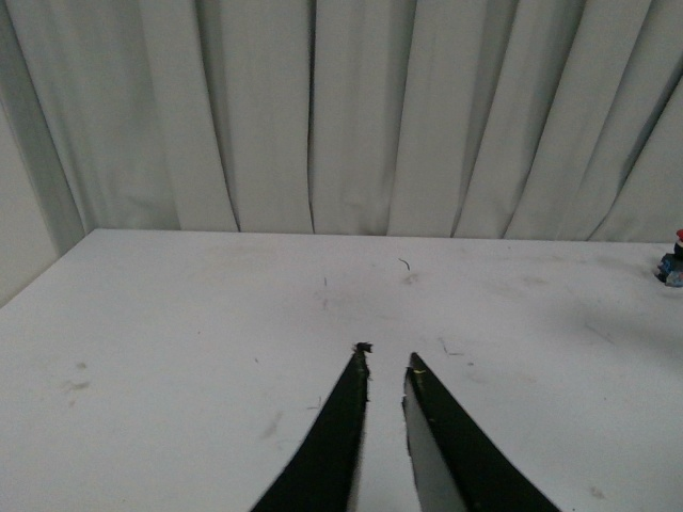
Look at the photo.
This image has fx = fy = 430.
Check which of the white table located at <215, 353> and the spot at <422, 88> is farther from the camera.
The spot at <422, 88>
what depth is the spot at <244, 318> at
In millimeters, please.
Around 521 mm
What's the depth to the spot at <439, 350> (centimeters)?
Around 47.9 cm
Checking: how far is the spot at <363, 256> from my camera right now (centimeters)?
Around 64.9 cm
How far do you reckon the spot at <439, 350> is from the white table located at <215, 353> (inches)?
Around 9.8 in
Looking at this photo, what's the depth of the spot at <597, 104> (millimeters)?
Around 543 mm
